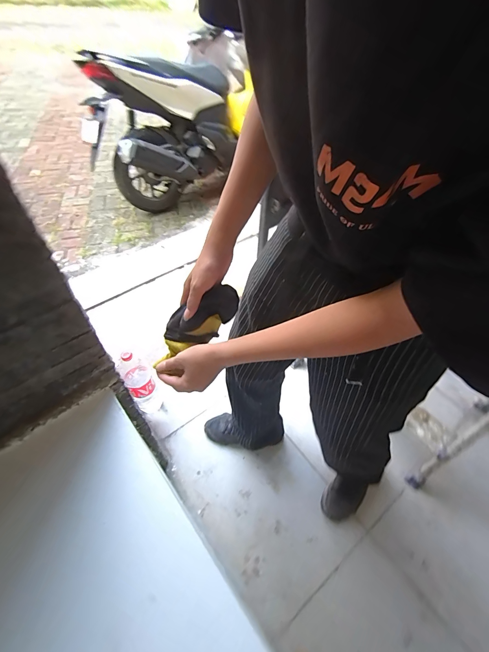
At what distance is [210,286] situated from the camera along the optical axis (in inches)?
18.68

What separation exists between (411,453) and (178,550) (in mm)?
891

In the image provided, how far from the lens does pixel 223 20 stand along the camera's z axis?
300 mm

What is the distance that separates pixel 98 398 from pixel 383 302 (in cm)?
47.3

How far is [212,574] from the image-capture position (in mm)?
399

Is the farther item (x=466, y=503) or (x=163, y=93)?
(x=163, y=93)

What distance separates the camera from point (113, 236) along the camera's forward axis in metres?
2.13

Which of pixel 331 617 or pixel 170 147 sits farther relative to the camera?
pixel 170 147

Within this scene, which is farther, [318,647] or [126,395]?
[318,647]

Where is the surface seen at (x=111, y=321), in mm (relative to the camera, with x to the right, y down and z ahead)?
(-682, -21, 1583)

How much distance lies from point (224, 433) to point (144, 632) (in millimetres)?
669

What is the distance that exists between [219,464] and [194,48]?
2.67 meters

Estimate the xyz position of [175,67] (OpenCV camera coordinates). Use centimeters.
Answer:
(-43.7, -164.4, 196.1)

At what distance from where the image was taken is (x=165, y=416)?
1.09 m

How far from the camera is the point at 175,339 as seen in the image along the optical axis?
526 millimetres

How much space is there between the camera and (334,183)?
0.21m

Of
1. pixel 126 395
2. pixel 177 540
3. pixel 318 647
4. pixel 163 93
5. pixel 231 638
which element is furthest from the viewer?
pixel 163 93

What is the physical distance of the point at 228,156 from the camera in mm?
2235

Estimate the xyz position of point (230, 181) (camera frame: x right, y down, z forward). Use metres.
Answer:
(-0.020, -0.197, 0.422)

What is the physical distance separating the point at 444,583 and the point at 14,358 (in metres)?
1.19

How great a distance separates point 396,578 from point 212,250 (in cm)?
102.7

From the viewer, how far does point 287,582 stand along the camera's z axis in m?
0.84

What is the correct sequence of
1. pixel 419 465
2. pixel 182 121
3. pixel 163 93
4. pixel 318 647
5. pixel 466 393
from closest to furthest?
pixel 318 647, pixel 419 465, pixel 466 393, pixel 163 93, pixel 182 121
